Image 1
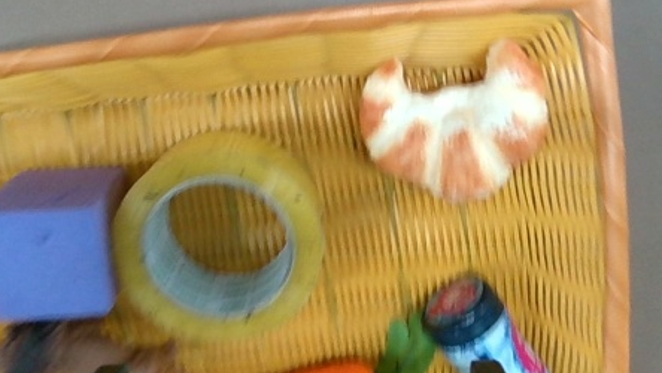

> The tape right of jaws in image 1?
no
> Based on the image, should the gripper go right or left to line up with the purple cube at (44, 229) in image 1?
left
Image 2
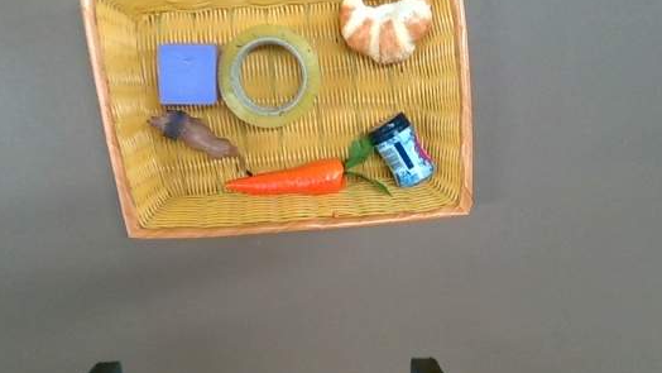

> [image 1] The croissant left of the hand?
no
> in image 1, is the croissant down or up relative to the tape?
up
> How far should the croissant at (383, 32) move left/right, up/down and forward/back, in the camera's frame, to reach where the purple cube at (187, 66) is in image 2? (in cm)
left: 20.8 cm, down: 3.8 cm and back: 0.7 cm
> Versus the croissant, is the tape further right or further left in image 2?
left
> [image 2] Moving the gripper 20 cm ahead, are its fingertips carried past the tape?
no
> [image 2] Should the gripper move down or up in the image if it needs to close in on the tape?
up
